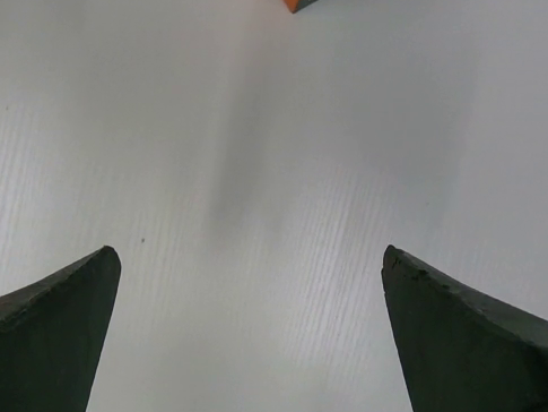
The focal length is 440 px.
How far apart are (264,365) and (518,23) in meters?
0.290

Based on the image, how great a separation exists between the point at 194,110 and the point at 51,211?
4.70 inches

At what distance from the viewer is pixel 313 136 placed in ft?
0.979

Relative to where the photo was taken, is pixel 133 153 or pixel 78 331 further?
pixel 133 153

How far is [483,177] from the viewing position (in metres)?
0.306

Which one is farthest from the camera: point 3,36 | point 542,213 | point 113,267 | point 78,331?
point 542,213

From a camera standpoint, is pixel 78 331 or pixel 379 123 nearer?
pixel 78 331

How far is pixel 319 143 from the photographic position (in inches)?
11.77

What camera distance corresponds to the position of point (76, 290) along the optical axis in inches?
4.37

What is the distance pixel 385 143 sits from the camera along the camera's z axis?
0.987ft

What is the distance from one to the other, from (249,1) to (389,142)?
0.433 ft

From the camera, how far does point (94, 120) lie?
0.956ft

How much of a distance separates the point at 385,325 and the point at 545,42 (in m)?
0.221

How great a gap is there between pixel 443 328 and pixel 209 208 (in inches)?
8.48

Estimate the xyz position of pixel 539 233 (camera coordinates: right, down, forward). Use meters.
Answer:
(0.185, 0.019, 0.312)

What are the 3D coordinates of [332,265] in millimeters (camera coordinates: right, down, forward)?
(40, 41, 308)

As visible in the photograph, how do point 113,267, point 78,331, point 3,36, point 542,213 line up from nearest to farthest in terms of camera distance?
1. point 78,331
2. point 113,267
3. point 3,36
4. point 542,213

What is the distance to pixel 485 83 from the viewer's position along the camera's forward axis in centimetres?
29.9

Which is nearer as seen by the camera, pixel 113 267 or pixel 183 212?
pixel 113 267

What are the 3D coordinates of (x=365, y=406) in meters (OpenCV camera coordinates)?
(0.065, 0.143, 0.319)

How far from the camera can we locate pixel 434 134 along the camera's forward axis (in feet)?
0.989

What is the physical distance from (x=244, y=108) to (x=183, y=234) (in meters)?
0.095

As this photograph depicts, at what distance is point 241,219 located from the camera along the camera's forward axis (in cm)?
30.2
